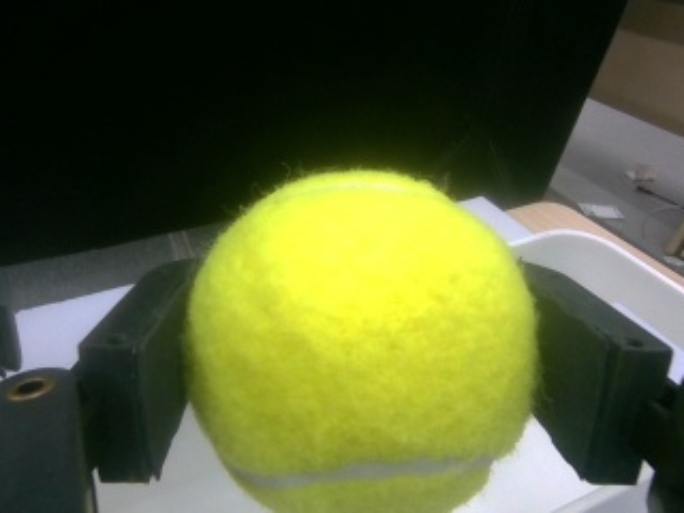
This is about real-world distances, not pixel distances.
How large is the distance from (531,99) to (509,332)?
1.22 m

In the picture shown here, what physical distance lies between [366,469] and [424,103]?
1085mm

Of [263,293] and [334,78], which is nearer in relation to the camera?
[263,293]

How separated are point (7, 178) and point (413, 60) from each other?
2.693 ft

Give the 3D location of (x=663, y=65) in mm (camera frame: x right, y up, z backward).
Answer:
(961, 574, -1456)

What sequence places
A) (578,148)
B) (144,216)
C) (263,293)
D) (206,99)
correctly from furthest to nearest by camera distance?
(578,148)
(144,216)
(206,99)
(263,293)

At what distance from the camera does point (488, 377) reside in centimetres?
6.6

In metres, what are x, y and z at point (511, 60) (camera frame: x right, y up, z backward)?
(0.382, 0.443, -1.077)

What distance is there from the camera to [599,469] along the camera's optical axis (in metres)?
0.07

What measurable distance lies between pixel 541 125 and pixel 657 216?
83.8 cm

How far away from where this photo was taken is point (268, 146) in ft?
3.17

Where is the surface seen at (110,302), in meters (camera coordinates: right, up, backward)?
(-0.148, -0.029, -0.286)

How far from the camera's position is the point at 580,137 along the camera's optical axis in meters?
2.26

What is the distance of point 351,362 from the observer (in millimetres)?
58

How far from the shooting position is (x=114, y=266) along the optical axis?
1.12 metres

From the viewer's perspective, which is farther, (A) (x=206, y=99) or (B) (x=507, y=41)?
(B) (x=507, y=41)

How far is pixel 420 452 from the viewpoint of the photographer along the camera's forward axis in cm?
6.1

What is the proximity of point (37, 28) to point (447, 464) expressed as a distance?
2.817 ft

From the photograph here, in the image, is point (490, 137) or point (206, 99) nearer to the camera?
point (206, 99)

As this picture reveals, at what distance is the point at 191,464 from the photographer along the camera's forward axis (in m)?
0.21

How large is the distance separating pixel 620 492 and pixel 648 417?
65 millimetres

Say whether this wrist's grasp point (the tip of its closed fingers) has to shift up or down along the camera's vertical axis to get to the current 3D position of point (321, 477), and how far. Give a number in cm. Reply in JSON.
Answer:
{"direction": "down", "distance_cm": 2.3}

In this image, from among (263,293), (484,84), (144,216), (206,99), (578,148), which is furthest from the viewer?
(578,148)

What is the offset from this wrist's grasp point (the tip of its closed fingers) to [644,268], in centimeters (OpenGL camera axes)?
(12.7, 0.1, -9.3)

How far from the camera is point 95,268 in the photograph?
3.642 feet

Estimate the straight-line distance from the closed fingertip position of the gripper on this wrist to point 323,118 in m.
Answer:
0.92

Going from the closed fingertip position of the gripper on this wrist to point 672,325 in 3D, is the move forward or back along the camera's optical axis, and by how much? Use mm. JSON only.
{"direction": "forward", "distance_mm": 86}
